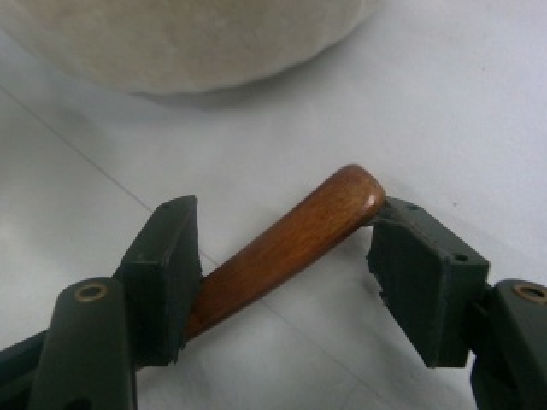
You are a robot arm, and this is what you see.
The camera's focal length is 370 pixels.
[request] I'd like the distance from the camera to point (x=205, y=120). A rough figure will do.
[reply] Roughly 14 centimetres from the viewpoint.
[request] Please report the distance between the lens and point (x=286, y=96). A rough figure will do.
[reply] 14 centimetres, roughly.
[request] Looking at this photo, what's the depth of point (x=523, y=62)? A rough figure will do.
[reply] It's roughly 13 centimetres from the lens.
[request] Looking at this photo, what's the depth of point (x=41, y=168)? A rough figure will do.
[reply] 14 centimetres from the camera.
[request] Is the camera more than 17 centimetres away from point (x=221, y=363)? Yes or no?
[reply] no
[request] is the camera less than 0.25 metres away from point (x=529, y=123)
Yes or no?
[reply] yes
